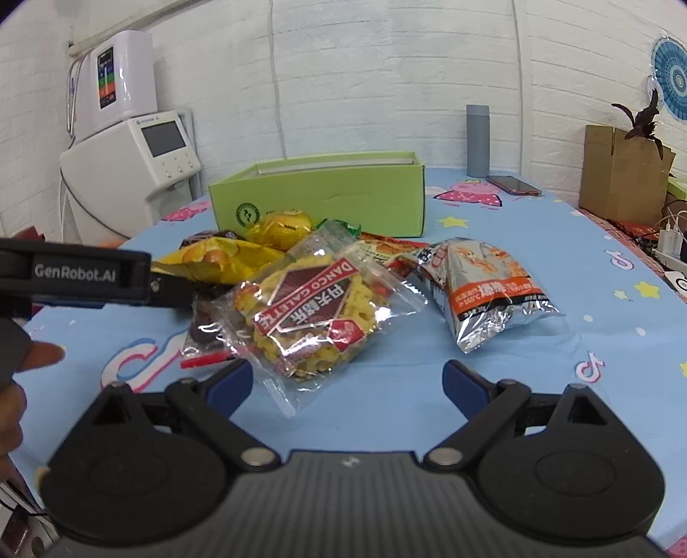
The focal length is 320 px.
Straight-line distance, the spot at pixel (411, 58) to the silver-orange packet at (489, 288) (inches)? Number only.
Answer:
29.9
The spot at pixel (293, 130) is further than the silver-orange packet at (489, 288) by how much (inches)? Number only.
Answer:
24.0
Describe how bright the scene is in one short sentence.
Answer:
The scene is brightly and fairly evenly lit.
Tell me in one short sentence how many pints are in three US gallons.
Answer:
Three US gallons contain 24 US pints.
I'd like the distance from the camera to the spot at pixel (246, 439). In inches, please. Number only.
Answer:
2.4
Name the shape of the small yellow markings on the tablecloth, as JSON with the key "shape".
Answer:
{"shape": "star"}
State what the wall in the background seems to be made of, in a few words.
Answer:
White-painted brick
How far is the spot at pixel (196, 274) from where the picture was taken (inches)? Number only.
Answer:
9.3
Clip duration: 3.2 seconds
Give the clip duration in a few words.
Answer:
3.2 seconds
